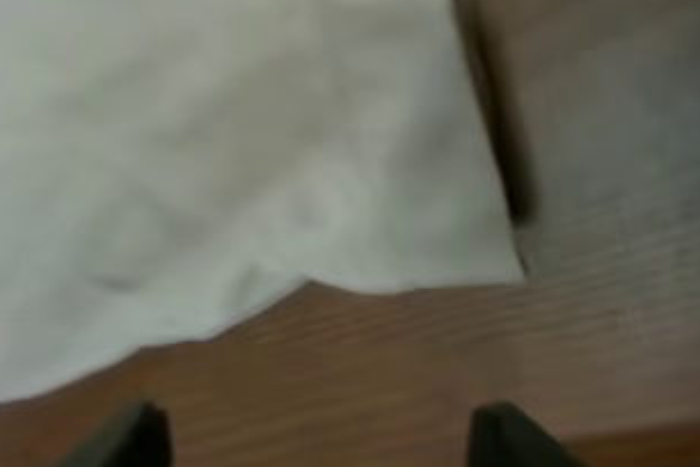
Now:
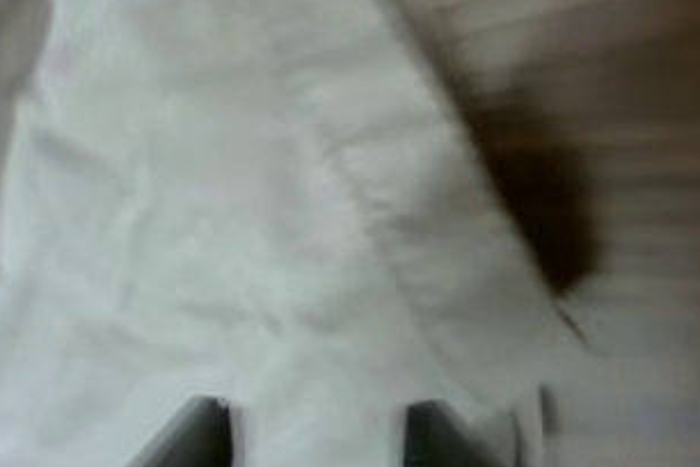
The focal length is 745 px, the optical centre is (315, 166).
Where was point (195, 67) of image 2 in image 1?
out of view
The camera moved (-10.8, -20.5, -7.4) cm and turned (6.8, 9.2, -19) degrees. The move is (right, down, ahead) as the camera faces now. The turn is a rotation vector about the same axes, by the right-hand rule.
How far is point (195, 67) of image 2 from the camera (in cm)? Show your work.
Same point in image 1: out of view, so can't triangulate
Estimated depth ~ 20.1 cm
